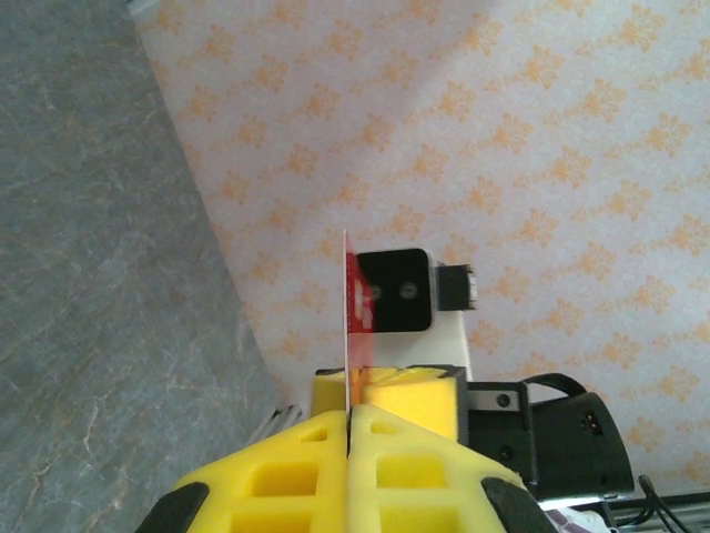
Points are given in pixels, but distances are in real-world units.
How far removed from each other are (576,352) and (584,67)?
411 mm

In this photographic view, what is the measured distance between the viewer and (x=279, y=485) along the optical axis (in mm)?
72

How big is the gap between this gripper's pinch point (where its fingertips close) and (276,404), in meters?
0.652

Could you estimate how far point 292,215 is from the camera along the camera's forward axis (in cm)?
71.2

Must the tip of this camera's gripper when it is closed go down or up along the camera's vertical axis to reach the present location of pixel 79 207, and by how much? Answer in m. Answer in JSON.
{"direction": "up", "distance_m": 0.097}

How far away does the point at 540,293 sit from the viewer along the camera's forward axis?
0.659 m

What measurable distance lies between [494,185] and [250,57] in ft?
1.393

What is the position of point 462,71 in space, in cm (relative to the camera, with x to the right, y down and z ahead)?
(16.0, -27.9, 61.8)

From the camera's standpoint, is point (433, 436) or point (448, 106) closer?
point (433, 436)

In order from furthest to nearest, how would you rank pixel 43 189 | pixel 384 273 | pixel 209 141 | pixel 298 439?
pixel 209 141 > pixel 43 189 > pixel 384 273 > pixel 298 439

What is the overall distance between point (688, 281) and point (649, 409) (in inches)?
7.99

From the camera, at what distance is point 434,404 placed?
0.445 feet

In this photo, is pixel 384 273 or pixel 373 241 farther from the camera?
pixel 373 241

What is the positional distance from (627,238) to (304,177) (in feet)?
1.596

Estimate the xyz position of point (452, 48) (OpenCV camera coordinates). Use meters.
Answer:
(0.145, -0.311, 0.615)

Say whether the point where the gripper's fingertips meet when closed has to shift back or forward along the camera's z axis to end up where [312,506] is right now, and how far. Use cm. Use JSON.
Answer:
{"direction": "back", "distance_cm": 3.6}

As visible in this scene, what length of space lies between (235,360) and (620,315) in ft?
1.876

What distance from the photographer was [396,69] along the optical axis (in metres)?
0.636

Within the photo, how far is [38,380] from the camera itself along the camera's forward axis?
354 mm

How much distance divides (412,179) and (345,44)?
8.72 inches

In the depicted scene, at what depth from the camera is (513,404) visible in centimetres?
19.3

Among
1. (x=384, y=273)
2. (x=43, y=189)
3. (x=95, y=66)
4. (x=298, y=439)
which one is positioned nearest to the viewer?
(x=298, y=439)

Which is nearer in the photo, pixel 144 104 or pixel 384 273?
pixel 384 273

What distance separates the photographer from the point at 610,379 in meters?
0.663

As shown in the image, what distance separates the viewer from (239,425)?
0.594 metres

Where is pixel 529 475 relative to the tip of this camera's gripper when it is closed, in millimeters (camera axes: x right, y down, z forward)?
(72, 50, 83)

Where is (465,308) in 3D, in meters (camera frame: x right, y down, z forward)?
(0.057, 0.020, 0.213)
